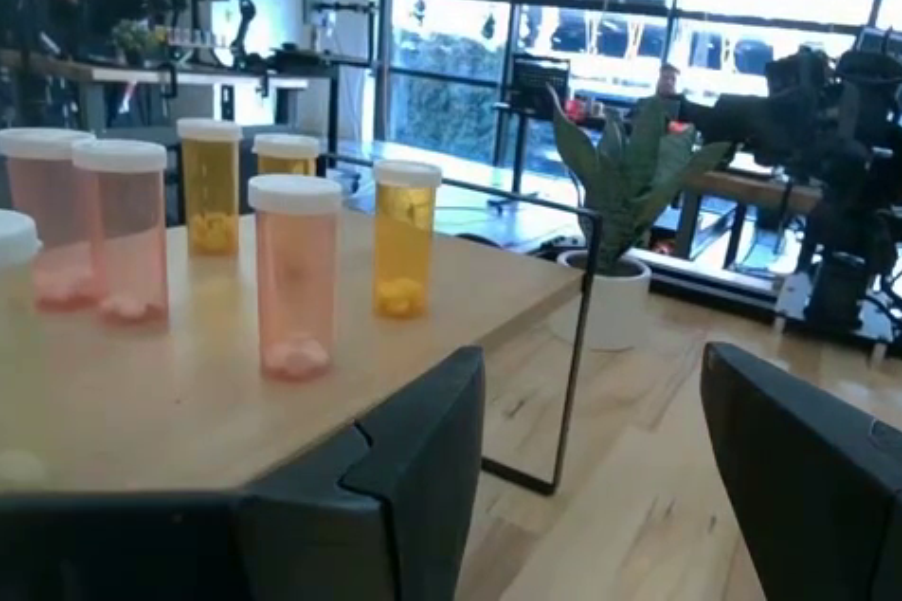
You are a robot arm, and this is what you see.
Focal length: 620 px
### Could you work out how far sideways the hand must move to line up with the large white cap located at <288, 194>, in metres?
left by 0.083

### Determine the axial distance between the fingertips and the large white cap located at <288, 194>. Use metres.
0.079

